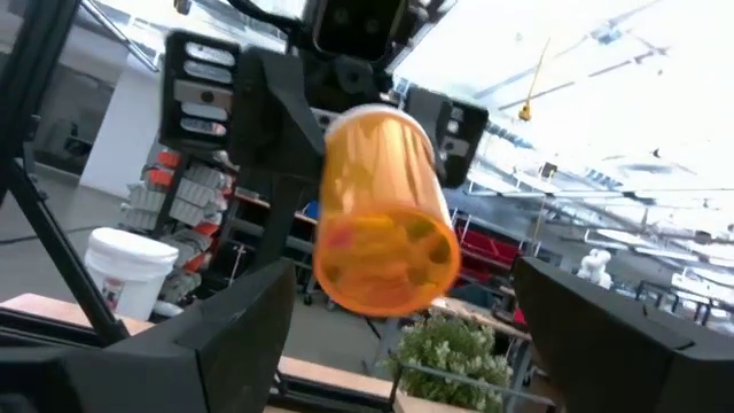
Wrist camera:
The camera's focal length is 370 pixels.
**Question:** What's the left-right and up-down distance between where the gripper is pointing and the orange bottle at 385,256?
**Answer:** Move 0.2 in to the left and 0.3 in up to align with the orange bottle.

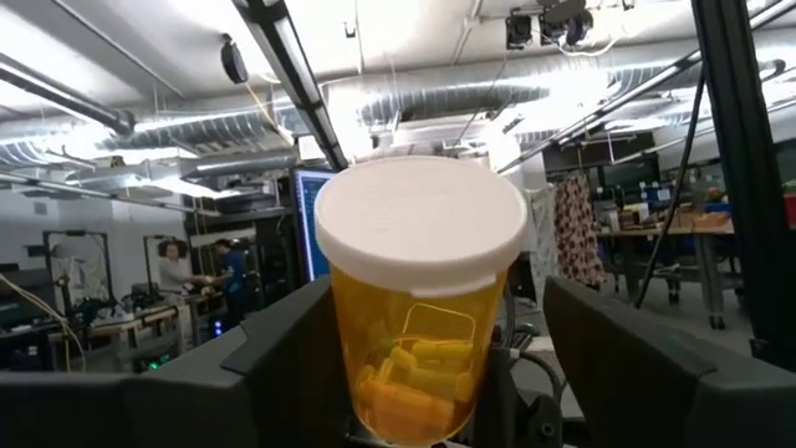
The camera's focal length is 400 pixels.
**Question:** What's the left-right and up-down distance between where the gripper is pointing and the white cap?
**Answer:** Move 0.2 in to the left and 1.2 in up to align with the white cap.

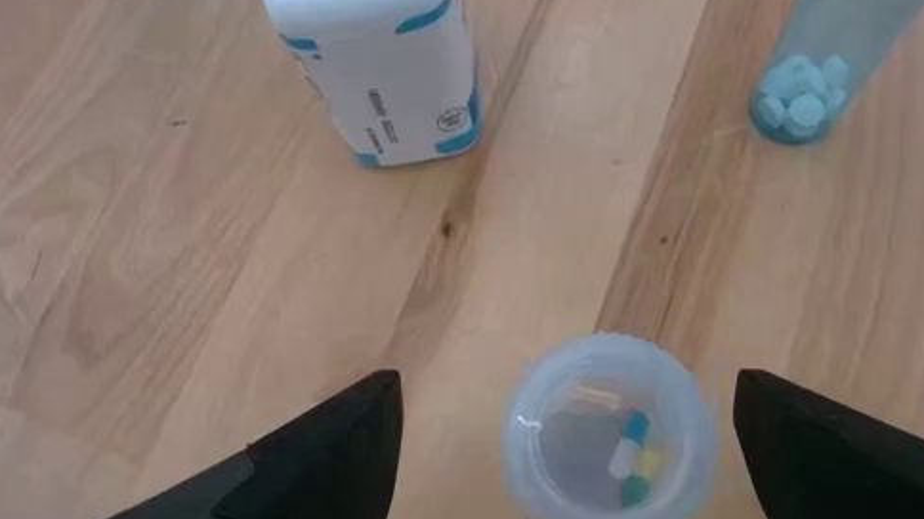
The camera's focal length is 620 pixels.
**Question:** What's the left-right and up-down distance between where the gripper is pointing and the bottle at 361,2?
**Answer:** Move 1.4 in to the left and 2.6 in up to align with the bottle at 361,2.

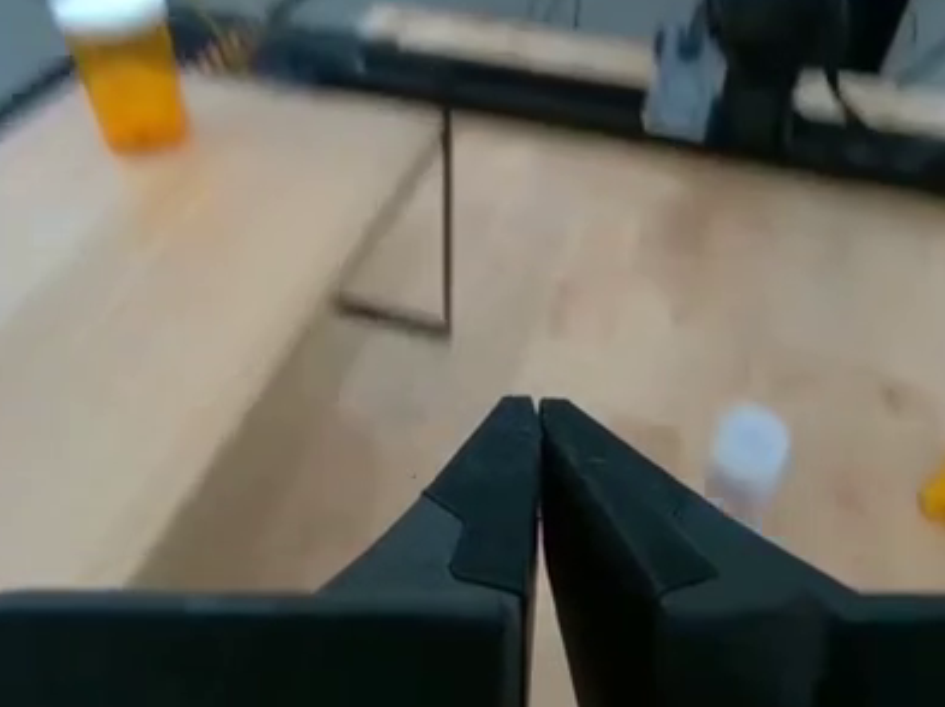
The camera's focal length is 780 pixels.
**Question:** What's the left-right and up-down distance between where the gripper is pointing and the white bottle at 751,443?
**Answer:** Move 4.8 in to the right and 4.9 in down to align with the white bottle at 751,443.

